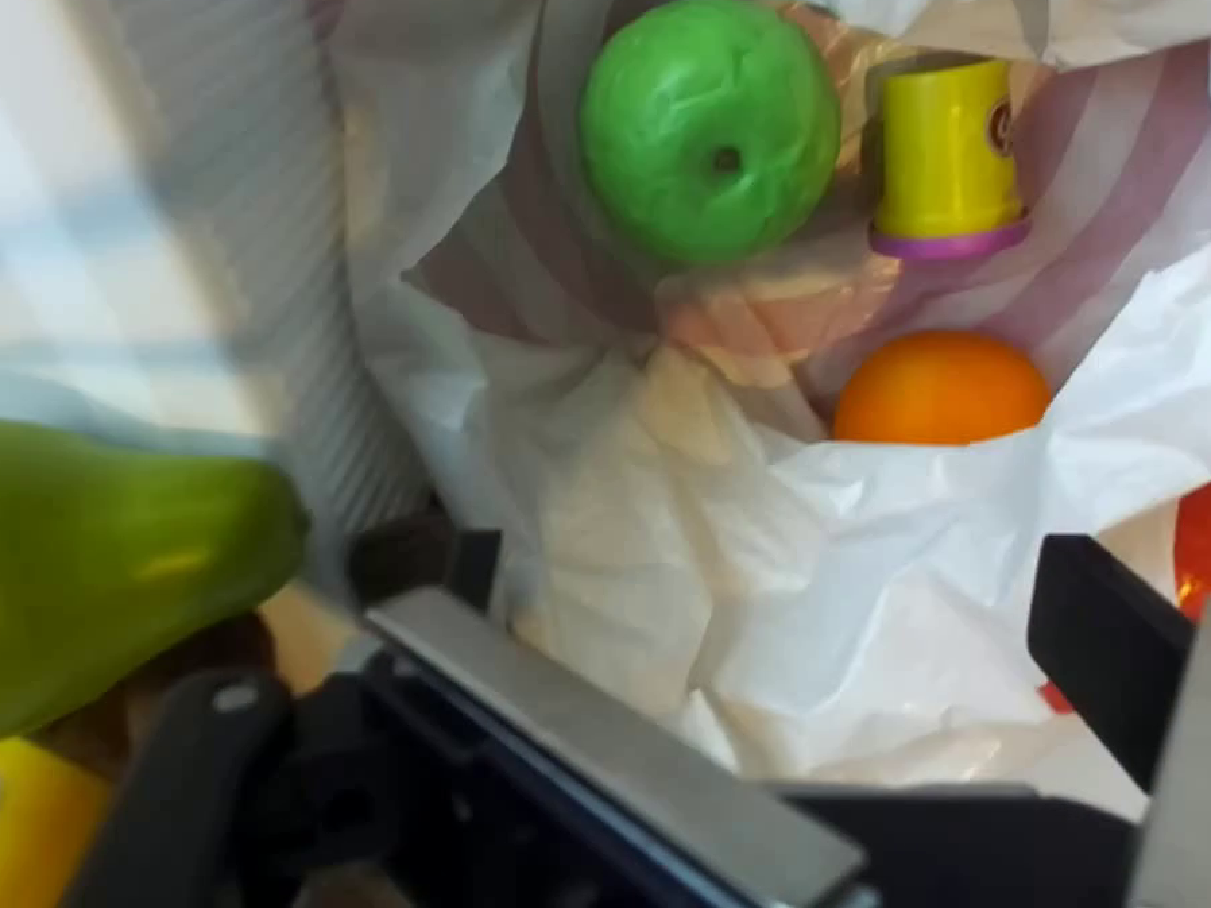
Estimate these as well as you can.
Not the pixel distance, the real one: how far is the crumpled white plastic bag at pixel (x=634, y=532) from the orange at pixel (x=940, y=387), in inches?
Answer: about 5.3 in
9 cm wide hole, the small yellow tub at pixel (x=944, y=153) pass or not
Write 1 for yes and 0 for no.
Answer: 1
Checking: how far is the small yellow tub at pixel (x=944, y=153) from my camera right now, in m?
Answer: about 0.310 m
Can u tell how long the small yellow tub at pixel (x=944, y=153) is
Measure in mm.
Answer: about 59 mm
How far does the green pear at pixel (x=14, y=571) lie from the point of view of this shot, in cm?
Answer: about 18.4 cm
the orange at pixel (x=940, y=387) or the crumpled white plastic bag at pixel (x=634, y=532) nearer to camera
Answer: the crumpled white plastic bag
